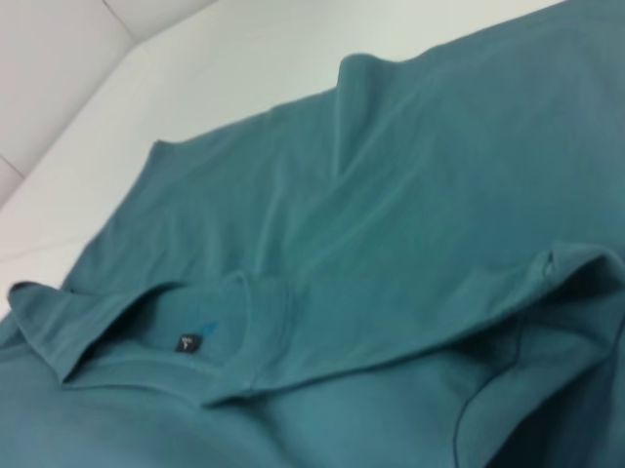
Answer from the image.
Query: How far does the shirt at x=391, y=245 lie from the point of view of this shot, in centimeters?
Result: 35.7 cm
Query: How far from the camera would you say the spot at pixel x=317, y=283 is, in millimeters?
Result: 366 mm
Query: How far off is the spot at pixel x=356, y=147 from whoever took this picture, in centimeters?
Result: 45.1 cm
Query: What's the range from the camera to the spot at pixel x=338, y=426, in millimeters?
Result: 270 mm
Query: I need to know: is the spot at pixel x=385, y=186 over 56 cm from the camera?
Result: No
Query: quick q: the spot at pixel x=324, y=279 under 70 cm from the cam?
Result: Yes
